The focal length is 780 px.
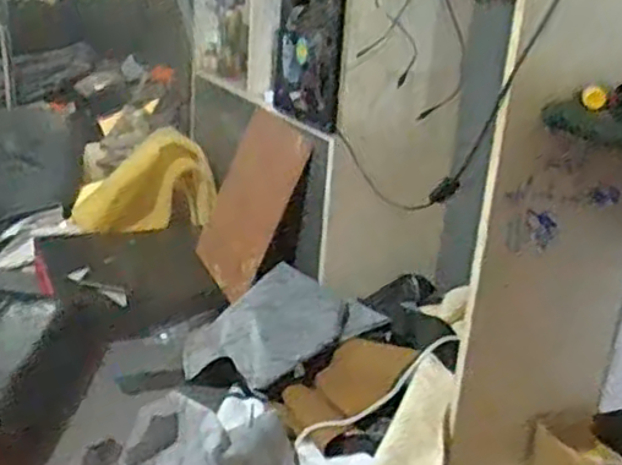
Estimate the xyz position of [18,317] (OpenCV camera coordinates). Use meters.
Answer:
(-0.573, 0.166, 1.474)

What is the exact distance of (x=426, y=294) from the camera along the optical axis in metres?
1.630

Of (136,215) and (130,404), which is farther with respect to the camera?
(136,215)

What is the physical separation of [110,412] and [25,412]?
15.8cm

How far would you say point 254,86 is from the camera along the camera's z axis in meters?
1.956

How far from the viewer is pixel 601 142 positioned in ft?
3.709

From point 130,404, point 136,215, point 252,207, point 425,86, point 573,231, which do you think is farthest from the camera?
point 136,215

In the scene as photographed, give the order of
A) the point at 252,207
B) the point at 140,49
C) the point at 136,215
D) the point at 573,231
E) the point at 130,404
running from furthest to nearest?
the point at 140,49
the point at 136,215
the point at 252,207
the point at 130,404
the point at 573,231

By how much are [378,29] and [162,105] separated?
1.248 metres

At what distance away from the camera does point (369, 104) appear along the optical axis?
5.072ft

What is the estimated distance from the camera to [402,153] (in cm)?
156.5

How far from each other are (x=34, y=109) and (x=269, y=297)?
1.259m

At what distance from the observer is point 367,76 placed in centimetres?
152.3

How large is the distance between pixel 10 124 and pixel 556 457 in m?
1.852

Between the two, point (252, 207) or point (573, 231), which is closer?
point (573, 231)

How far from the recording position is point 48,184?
2288 mm

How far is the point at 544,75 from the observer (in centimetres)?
110.5

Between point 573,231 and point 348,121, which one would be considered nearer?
point 573,231

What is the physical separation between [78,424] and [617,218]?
97.0 centimetres

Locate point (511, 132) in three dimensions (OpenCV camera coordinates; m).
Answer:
(0.270, -0.135, 1.118)

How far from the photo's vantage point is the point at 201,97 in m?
2.350

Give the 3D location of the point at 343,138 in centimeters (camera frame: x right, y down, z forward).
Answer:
(6.0, -18.4, 157.0)

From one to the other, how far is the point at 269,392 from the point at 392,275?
36.5cm
